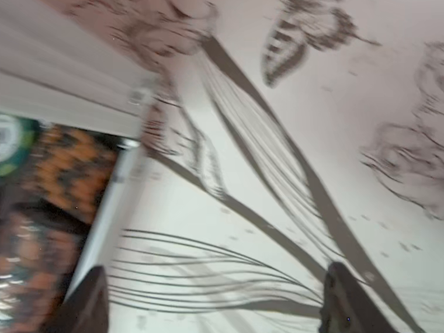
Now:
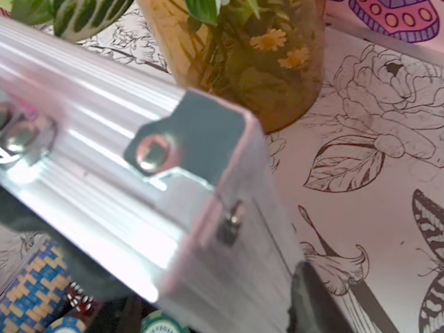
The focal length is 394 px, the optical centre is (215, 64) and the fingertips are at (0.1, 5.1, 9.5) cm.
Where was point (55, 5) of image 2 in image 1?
out of view
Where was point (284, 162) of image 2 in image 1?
out of view
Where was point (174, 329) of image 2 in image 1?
[12, 119]
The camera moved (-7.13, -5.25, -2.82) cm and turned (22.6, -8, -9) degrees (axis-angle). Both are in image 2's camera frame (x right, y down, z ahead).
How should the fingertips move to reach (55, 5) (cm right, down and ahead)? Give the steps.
Match in image 1: out of view, so can't triangulate
Depth ≈ 18.3 cm
Right of the camera ≈ -7.4 cm
Down from the camera ≈ -2.5 cm
From the fingertips = (right, down, depth) - fingertips = (-7.4, -2.5, 18.3) - (0.1, 5.1, 9.5) = (-7.5, -7.6, 8.8) cm
Between the fingers? no
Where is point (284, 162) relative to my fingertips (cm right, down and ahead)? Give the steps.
Match in image 1: out of view, so can't triangulate
Depth ≈ 33.4 cm
Right of the camera ≈ 5.9 cm
Down from the camera ≈ 7.8 cm
From the fingertips = (right, down, depth) - fingertips = (5.9, 7.8, 33.4) - (0.1, 5.1, 9.5) = (5.8, 2.7, 23.9) cm
Between the fingers? no
